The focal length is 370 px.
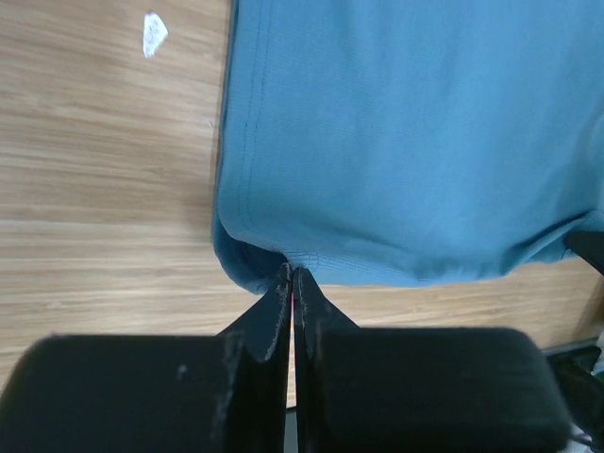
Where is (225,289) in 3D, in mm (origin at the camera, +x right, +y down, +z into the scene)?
(-44, 34, 210)

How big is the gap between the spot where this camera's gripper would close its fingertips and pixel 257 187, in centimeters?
6.5

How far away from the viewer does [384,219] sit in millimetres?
243

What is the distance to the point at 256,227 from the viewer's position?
0.201 metres

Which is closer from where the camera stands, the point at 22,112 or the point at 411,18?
the point at 22,112

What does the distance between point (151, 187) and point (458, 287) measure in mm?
256

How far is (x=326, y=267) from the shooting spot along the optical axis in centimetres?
21.1

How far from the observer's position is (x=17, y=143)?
0.143 metres

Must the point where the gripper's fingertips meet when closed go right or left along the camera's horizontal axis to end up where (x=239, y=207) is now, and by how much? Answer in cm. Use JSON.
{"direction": "left", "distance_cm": 3.0}

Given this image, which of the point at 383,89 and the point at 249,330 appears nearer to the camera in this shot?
the point at 249,330

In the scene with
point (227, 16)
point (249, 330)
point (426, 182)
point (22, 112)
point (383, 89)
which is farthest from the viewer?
point (426, 182)

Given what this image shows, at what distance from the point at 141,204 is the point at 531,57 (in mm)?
263

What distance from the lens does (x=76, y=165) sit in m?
0.154

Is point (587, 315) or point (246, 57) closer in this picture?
point (246, 57)

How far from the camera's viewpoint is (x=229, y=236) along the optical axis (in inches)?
7.62

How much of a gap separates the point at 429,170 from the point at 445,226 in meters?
0.050

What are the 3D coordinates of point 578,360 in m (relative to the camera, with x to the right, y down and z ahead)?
(0.358, 0.172, 0.475)

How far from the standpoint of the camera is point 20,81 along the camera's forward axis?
0.447 ft

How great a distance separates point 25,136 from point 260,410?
0.491 ft

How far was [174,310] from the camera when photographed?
0.657 feet

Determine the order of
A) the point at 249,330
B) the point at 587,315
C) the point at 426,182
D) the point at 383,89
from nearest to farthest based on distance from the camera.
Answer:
the point at 249,330 → the point at 383,89 → the point at 426,182 → the point at 587,315

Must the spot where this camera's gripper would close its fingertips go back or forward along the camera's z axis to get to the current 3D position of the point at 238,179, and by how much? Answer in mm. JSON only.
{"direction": "forward", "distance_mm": 40}

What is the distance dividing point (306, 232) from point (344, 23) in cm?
11.2

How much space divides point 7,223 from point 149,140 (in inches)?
2.62

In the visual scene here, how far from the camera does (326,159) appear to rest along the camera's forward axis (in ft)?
0.683

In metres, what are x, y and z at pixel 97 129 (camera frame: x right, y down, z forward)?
(-0.086, -0.041, 0.153)

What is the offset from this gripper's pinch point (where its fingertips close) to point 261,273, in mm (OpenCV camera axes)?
(-18, 5, 48)
